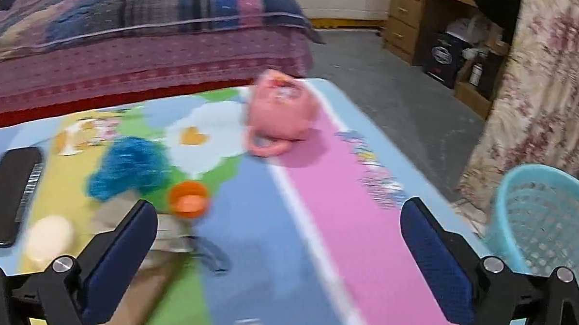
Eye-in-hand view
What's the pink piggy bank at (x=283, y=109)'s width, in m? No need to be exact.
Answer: About 0.08 m across.
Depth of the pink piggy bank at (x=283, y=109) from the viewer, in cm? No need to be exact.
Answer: It's about 33 cm away.
